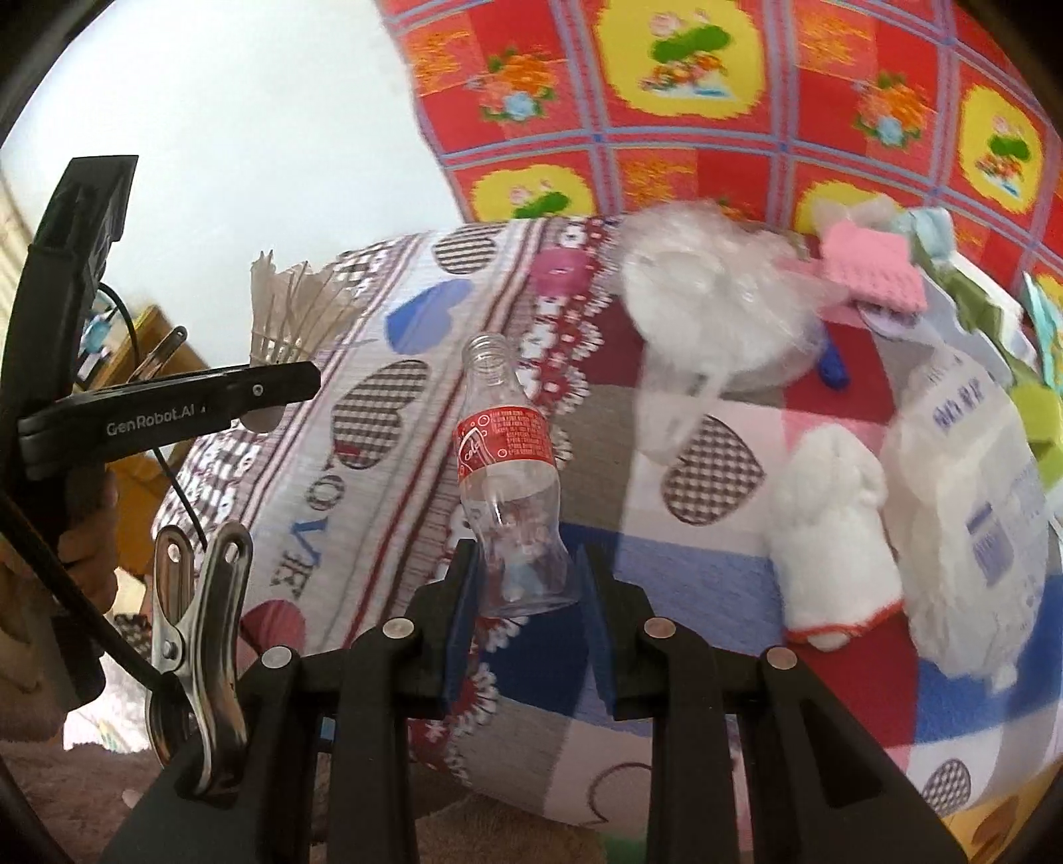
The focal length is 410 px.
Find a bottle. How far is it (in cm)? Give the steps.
Pixel: (507, 472)
Edge pixels: (459, 482), (554, 465)
Apparent size = √((554 - 459)² + (482 - 465)²) = 97 px
True size ≈ 3.2 cm
Distance from the camera = focal length × true size / apparent size = 410 × 3.2 / 97 = 13.5 cm
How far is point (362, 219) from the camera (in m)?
0.397
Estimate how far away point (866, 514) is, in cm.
10.4
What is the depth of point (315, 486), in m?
0.220
